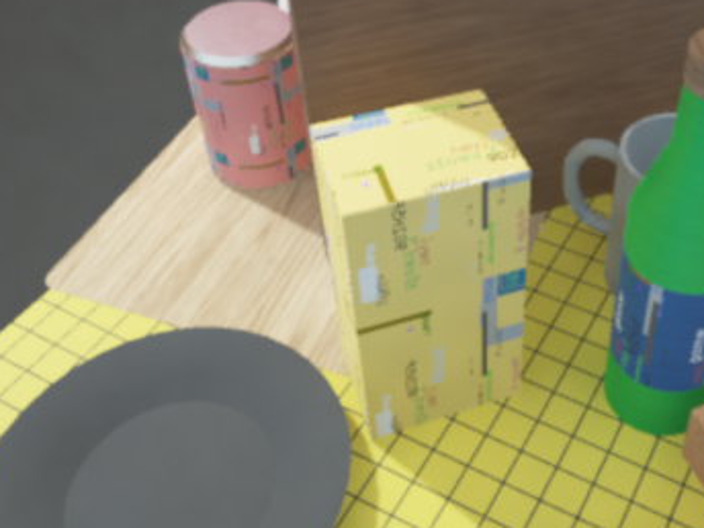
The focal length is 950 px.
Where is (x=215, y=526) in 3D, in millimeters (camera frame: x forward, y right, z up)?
(497, -63, -125)

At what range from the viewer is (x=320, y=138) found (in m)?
0.437

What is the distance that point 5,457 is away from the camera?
0.522m

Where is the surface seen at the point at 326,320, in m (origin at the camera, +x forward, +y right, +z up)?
(0.582, -0.013, -0.032)

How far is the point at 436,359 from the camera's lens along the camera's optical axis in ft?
1.601

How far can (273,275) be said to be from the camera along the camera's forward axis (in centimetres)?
61.1

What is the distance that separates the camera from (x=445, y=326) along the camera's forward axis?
0.471 metres

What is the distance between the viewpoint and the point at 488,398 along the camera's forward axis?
0.525m

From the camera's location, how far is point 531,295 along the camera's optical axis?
57.8 centimetres

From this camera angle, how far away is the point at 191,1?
2598 millimetres

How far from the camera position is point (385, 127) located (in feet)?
1.437
